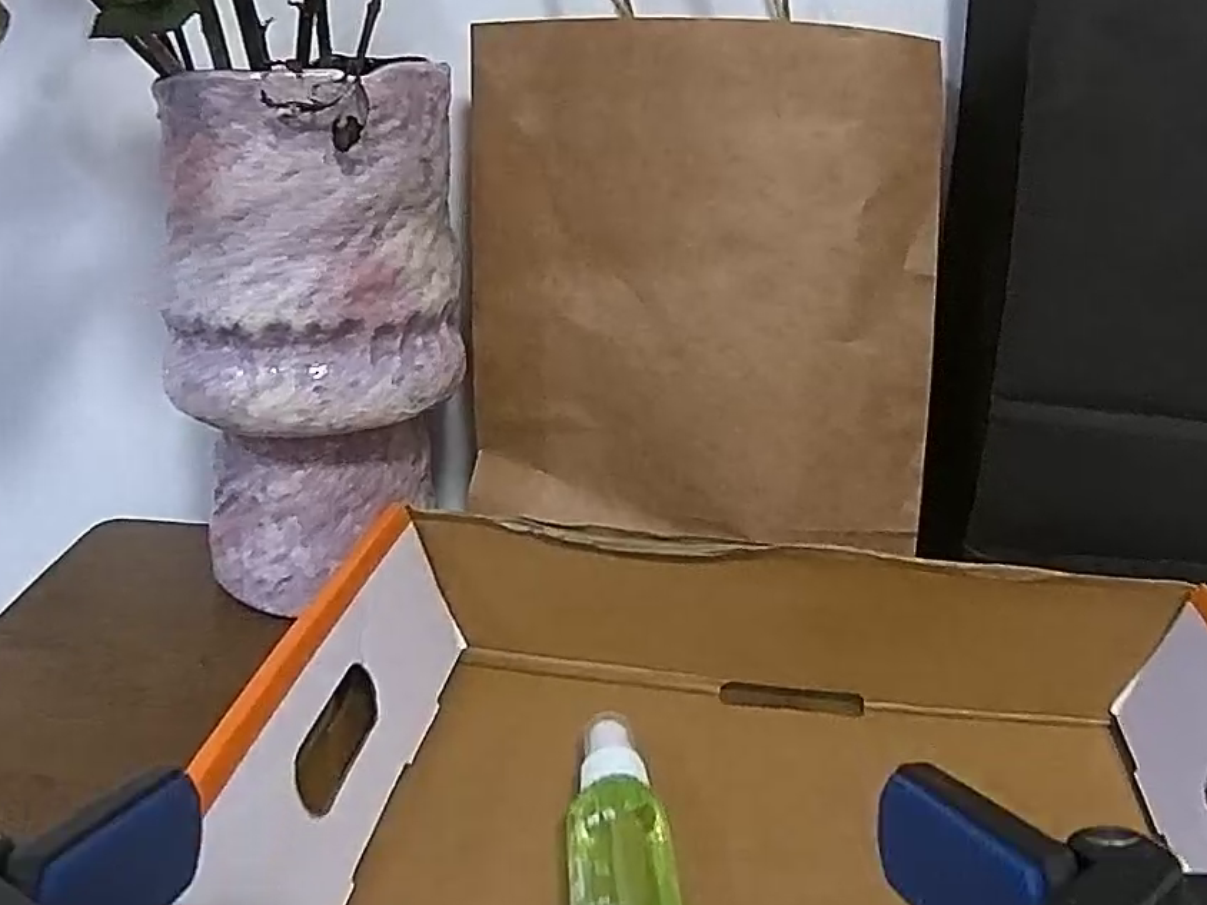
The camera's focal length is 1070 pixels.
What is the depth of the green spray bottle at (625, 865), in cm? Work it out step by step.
True span ≈ 3.3 cm
Edge pixels: (565, 873), (675, 860)
Span in the image = √((675 - 565)² + (873 - 860)²) = 111 px
Distance = focal length × true span / span in the image = 1070 × 3.3 / 111 = 31.8 cm
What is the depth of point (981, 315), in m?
0.414
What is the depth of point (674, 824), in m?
0.362
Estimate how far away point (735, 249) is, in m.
0.438
